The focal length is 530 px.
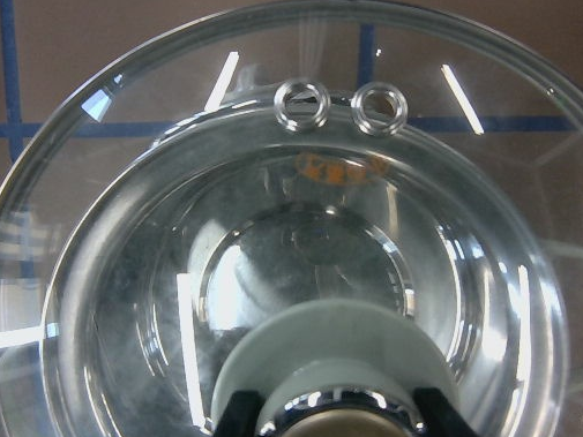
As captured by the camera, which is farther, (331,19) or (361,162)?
(361,162)

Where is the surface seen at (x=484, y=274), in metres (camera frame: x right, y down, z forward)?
(0.087, 0.026, 0.240)

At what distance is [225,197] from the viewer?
241 millimetres

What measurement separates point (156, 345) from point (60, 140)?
0.107 metres

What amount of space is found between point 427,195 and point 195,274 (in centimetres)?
11.2

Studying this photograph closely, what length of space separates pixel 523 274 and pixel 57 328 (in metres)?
0.195

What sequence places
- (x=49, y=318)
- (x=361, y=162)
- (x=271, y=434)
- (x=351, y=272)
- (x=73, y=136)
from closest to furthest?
(x=271, y=434) < (x=73, y=136) < (x=49, y=318) < (x=361, y=162) < (x=351, y=272)

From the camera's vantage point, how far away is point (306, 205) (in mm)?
250

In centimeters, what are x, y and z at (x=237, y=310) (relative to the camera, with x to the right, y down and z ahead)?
(-2.6, 4.5, 25.9)

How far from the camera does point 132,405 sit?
231 millimetres

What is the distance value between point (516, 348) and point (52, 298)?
196 millimetres

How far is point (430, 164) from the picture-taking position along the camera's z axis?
0.755 ft

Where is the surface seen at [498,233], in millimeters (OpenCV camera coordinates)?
(90, 7, 230)

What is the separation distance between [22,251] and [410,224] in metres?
0.160

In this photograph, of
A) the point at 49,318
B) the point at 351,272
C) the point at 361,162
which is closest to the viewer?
the point at 49,318

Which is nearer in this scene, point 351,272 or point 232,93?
point 232,93

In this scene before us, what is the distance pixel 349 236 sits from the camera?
10.01 inches

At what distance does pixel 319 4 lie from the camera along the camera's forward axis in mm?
189

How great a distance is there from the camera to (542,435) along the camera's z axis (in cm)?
22.3

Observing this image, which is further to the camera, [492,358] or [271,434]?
[492,358]

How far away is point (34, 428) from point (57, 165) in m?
0.102

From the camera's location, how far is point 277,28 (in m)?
0.195

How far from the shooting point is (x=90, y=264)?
21.8 cm
